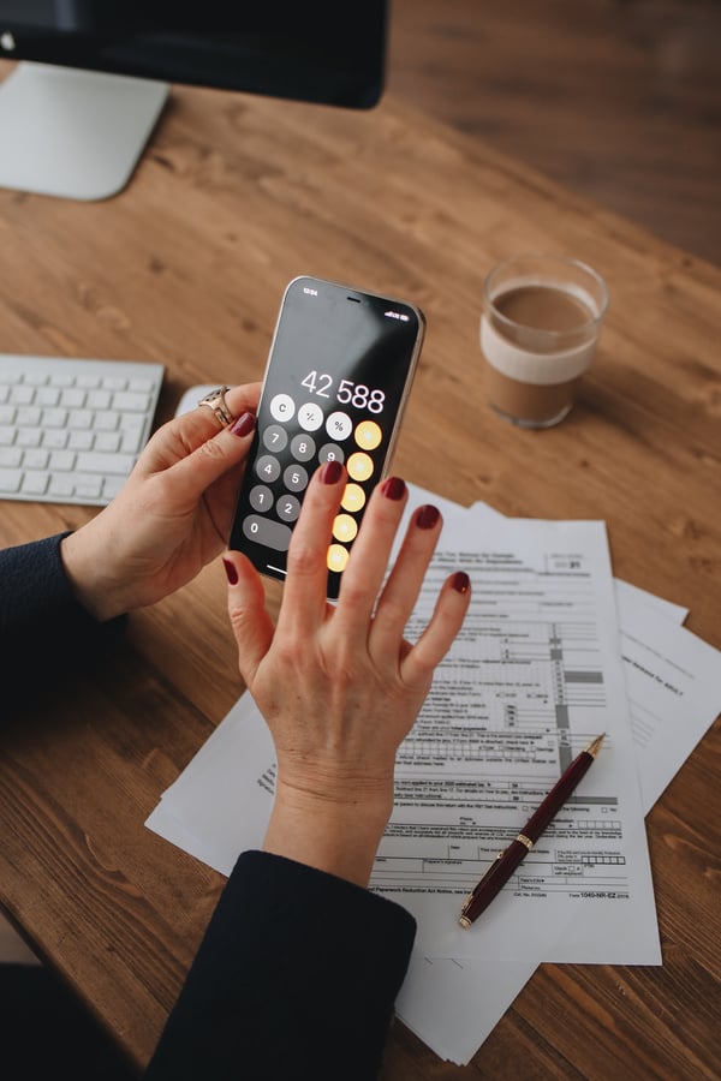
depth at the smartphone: 0.664 metres
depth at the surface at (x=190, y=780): 0.651 metres
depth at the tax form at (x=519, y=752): 0.662 metres
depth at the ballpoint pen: 0.626 metres
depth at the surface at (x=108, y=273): 0.869 metres
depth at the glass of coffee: 0.735 metres
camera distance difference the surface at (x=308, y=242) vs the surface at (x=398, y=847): 0.251 metres
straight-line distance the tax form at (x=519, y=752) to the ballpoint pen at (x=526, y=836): 0.050 metres
